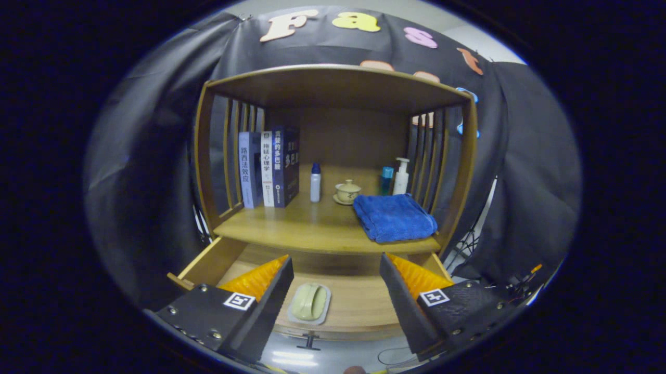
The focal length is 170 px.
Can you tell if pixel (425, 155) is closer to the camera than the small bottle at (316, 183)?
yes
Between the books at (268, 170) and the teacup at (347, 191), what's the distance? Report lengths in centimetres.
24.7
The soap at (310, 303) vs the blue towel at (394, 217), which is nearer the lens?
soap
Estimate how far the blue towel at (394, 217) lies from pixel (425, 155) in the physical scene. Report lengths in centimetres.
24.1
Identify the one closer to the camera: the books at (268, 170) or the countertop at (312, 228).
countertop
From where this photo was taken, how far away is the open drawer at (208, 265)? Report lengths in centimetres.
26.2
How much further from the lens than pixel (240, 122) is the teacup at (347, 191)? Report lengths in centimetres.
14.0
